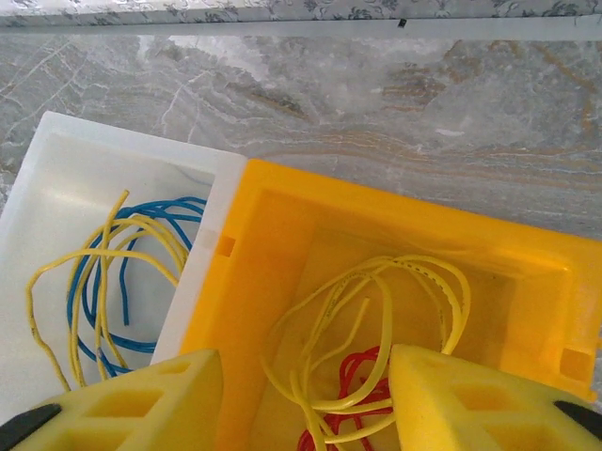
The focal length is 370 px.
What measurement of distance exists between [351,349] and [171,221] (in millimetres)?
116

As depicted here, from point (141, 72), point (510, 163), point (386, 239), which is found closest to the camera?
point (386, 239)

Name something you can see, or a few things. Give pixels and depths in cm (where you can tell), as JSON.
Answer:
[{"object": "thin bright-yellow cord", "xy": [372, 268]}, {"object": "red wire", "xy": [358, 357]}, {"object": "yellow plastic bin", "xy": [283, 201], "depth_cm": 14.0}]

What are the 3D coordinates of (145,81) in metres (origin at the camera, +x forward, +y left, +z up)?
(0.274, 0.118, 0.109)

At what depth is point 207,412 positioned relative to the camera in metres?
0.083

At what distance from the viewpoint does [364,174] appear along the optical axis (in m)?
0.207

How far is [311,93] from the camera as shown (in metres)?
0.228

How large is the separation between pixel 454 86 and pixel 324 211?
0.391 ft

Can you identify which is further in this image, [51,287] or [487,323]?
[51,287]

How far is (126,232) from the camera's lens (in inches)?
8.86

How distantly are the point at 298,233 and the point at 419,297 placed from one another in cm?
6.7

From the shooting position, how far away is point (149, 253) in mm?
224

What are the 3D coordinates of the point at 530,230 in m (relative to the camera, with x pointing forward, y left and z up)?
(0.108, -0.067, -0.001)

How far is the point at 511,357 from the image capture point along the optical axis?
0.144m

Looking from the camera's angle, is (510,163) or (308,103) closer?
(510,163)

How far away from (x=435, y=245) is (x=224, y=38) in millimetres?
212

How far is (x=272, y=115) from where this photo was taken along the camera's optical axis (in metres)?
0.233

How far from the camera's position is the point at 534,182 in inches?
7.07
